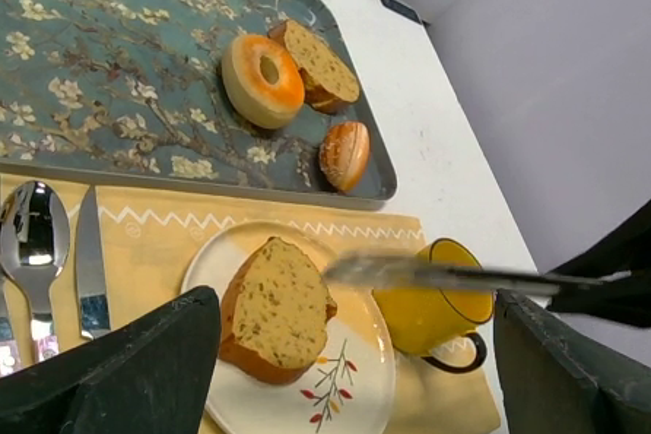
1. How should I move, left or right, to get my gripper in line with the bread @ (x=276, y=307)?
Looks like left.
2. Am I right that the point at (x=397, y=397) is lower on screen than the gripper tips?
Yes.
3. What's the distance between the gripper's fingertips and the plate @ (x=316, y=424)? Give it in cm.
The gap is 31.0 cm.
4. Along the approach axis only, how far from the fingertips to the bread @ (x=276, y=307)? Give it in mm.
147 mm ahead.
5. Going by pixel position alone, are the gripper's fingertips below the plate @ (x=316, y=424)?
No.
